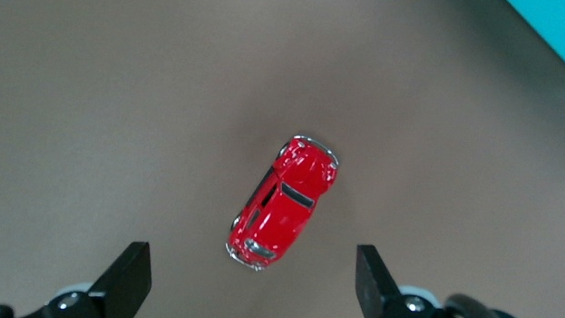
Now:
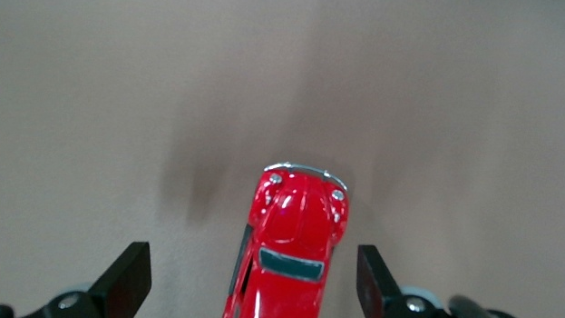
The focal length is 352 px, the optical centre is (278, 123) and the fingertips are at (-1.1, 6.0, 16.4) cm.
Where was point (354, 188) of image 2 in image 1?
[341, 165]
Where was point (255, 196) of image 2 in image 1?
[281, 151]
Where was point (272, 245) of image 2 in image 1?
[289, 182]
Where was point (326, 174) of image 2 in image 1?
[328, 151]
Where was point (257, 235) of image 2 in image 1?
[280, 174]
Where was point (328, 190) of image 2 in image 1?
[328, 161]
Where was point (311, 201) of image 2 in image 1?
[317, 165]
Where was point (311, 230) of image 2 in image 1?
[313, 181]
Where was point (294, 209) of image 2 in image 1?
[306, 166]
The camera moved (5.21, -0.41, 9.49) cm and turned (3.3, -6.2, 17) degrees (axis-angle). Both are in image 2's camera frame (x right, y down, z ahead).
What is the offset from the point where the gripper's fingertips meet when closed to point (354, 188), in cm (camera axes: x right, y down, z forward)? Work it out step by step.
Match in image 1: (341, 165)
Lens distortion: small
With the camera's turn undone = (341, 165) rotated by (-3.3, 6.2, -17) degrees = (394, 160)
Parallax in x = 394 − 354 = 40 px
Pixels from centre = 394 − 278 = 116 px
Depth = (focal length × move right − pixels from centre × move ahead) ÷ parallax = (352 × 5.21 − 116 × 9.49) ÷ 40 = (1833.92 − 1100.84) ÷ 40 = 733.08 ÷ 40 = 18.3 cm
Right of the camera = (x − centre x) × depth ÷ focal length = (354 − 278) × 18.3 ÷ 352 = 4.0 cm
Down from the camera = (y − centre y) × depth ÷ focal length = (188 − 123) × 18.3 ÷ 352 = 3.4 cm
From the fingertips = (right, down, depth) − fingertips = (4.0, 3.4, 18.3) − (-1.1, 6.0, 16.4) = (5.1, -2.6, 1.9) cm
Between the fingers? no
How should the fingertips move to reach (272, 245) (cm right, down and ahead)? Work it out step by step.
Match in image 1: (289, 182)
Lens distortion: small
With the camera's turn undone = (289, 182) rotated by (-3.3, 6.2, -17) degrees = (347, 192)
Parallax in x = 347 − 272 = 75 px
Pixels from centre = 347 − 278 = 69 px
Depth = (focal length × move right − pixels from centre × move ahead) ÷ parallax = (352 × 5.21 − 69 × 9.49) ÷ 75 = (1833.92 − 654.81) ÷ 75 = 1179.11 ÷ 75 = 15.7 cm
Right of the camera = (x − centre x) × depth ÷ focal length = (272 − 278) × 15.7 ÷ 352 = -0.3 cm
Down from the camera = (y − centre y) × depth ÷ focal length = (245 − 123) × 15.7 ÷ 352 = 5.4 cm
From the fingertips = (right, down, depth) − fingertips = (-0.3, 5.4, 15.7) − (-1.1, 6.0, 16.4) = (0.8, -0.6, -0.7) cm
Between the fingers? yes
